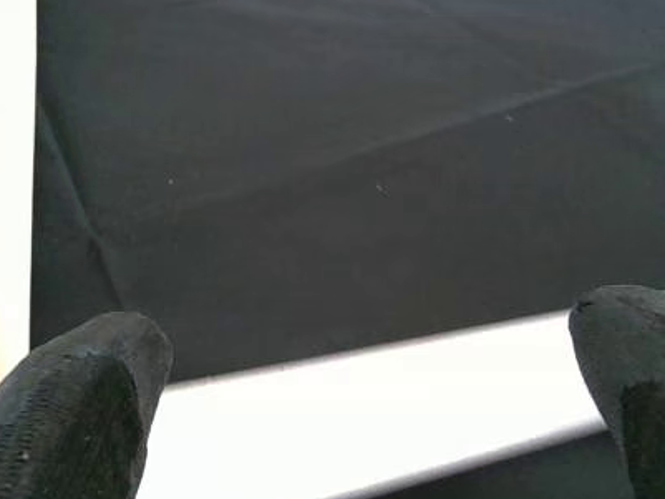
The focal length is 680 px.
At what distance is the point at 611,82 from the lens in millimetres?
494

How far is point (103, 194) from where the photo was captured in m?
0.371

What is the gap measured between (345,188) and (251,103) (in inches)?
4.08

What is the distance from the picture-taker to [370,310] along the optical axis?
0.320 meters

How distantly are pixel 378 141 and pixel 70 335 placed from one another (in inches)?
13.80

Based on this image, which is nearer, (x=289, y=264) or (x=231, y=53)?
(x=289, y=264)

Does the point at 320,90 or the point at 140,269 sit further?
the point at 320,90

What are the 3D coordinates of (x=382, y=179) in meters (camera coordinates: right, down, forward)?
(0.029, -0.040, 0.393)

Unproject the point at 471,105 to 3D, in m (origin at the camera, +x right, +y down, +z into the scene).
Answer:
(0.094, -0.098, 0.458)

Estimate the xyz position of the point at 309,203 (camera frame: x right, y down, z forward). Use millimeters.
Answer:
(-13, -26, 375)

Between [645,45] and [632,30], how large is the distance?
24 millimetres

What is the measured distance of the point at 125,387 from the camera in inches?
3.18

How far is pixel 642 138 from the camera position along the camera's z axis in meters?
0.442

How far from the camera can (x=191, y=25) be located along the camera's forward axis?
51.7 centimetres

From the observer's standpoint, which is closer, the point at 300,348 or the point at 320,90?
the point at 300,348

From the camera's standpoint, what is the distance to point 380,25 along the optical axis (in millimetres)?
537

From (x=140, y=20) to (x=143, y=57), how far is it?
5.6 cm

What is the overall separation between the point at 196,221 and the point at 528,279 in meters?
0.174

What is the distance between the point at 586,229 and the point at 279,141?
18.5cm

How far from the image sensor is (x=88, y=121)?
1.375ft

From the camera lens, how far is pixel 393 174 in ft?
1.305
